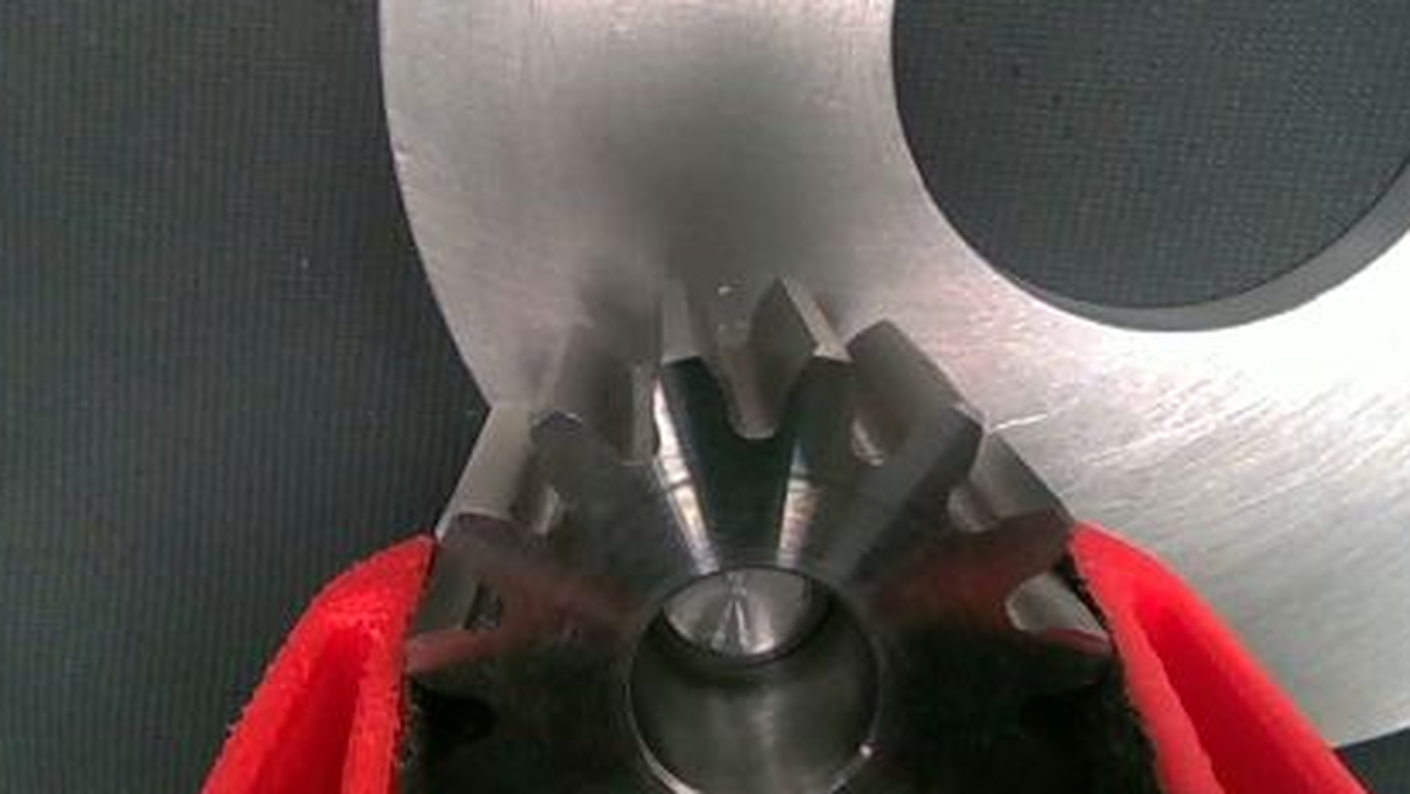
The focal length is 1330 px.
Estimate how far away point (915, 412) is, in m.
0.08
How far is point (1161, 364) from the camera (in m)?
0.12
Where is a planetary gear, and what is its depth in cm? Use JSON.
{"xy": [751, 621], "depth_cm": 8.5}
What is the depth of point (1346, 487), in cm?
11.8
